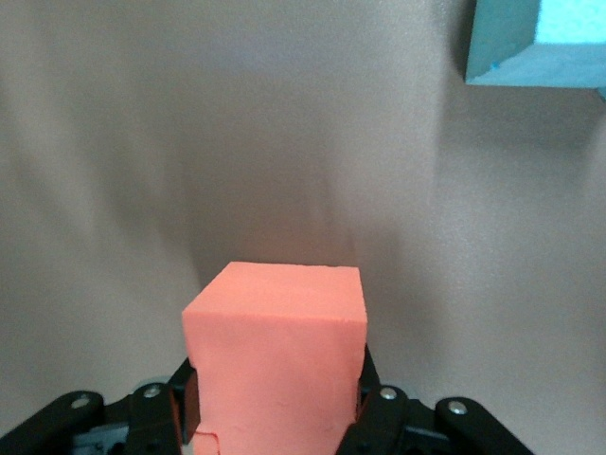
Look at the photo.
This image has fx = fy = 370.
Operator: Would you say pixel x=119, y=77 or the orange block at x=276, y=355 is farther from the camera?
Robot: pixel x=119, y=77
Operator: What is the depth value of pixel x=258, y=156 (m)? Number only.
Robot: 0.169
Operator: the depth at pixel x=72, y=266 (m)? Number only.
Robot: 0.193
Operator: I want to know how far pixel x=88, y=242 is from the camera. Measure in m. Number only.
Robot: 0.189
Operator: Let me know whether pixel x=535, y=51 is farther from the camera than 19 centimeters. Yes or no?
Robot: no
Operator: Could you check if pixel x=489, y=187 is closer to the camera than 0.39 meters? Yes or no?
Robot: yes
